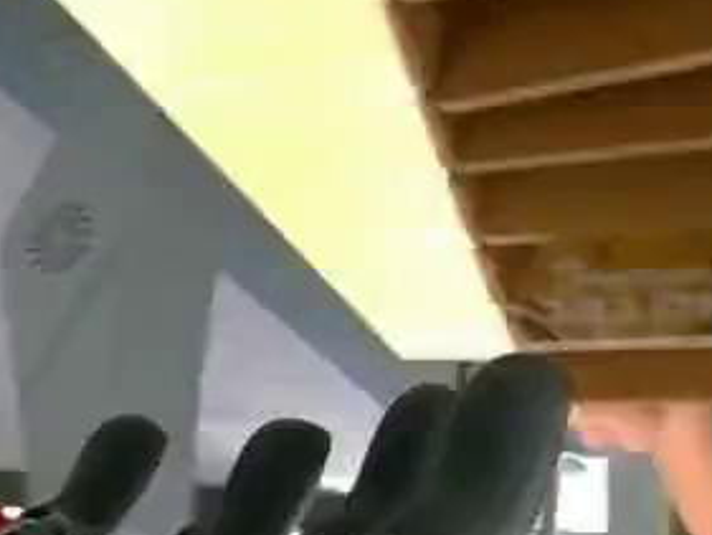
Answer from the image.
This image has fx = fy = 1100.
point (29,277) z distance from camera (inches): 51.1
point (518,234) depth from viewpoint (inches): 11.5
point (470,166) camera depth (inches): 11.1
point (442,290) depth beyond point (252,31) (inches): 9.4
point (396,252) z distance from camera (inches): 24.0
point (297,97) range from camera (inches): 18.1
